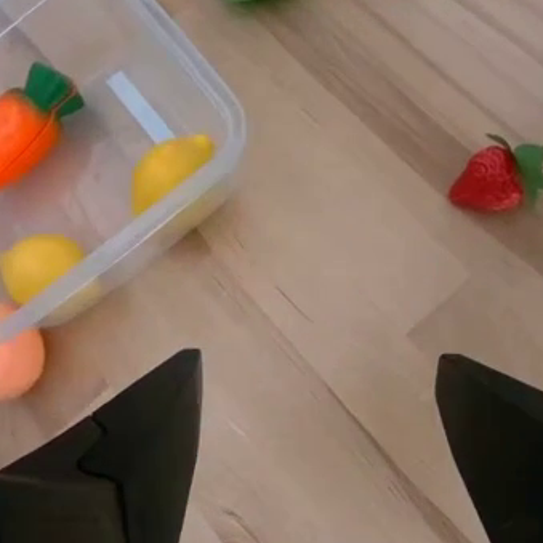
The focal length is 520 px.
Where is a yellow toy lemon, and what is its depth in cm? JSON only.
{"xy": [178, 154], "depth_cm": 26.2}
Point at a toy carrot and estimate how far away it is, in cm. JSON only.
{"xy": [15, 136], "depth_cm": 29.1}
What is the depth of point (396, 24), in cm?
30.2
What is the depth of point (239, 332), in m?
0.281
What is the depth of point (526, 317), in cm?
25.7
